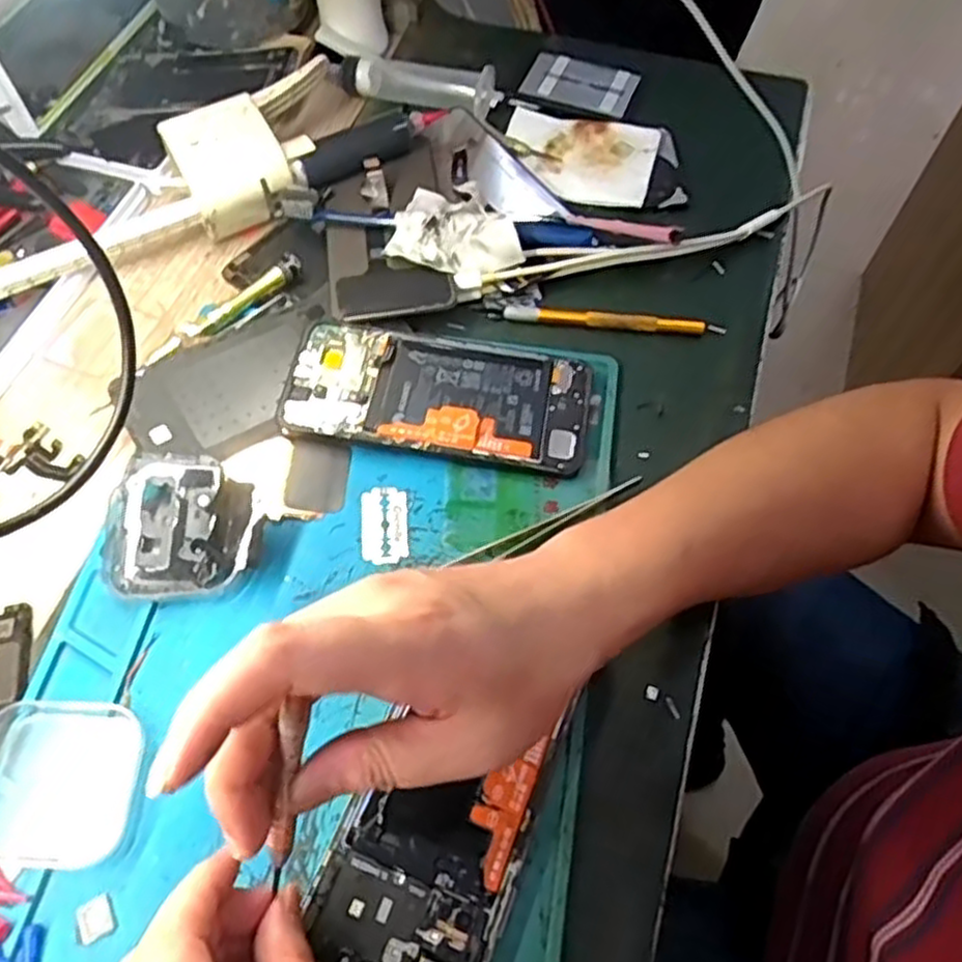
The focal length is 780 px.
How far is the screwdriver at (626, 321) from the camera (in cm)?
46.0
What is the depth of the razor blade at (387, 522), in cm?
39.7
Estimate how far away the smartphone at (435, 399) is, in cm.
42.3
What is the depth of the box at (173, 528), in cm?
38.2
